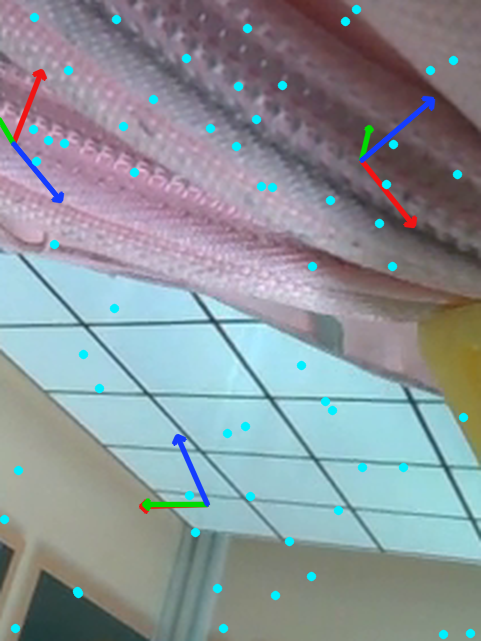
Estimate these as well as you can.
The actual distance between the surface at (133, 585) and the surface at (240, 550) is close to 13 centimetres.
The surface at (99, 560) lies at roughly 85 centimetres from the camera.
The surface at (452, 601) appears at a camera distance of 87 centimetres.
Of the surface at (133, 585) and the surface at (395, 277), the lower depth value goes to the surface at (395, 277).
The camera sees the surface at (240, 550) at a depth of 98 centimetres.
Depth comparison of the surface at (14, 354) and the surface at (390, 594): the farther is the surface at (390, 594).
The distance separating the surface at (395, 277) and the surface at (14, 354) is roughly 63 centimetres.
